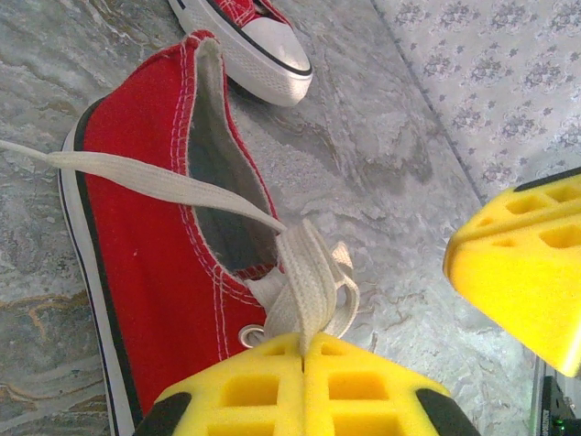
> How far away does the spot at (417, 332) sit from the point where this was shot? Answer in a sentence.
The range from the camera to the spot at (417, 332) is 29.4 cm.
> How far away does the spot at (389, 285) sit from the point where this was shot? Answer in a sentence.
The range from the camera to the spot at (389, 285) is 29.3 cm.
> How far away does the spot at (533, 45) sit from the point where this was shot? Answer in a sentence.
The range from the camera to the spot at (533, 45) is 58.1 cm.
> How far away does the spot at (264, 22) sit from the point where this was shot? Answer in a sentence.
The range from the camera to the spot at (264, 22) is 23.2 cm.
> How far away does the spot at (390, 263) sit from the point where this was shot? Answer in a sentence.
The range from the camera to the spot at (390, 263) is 31.0 cm.
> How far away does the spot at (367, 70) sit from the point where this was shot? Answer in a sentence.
The range from the camera to the spot at (367, 70) is 47.1 cm.
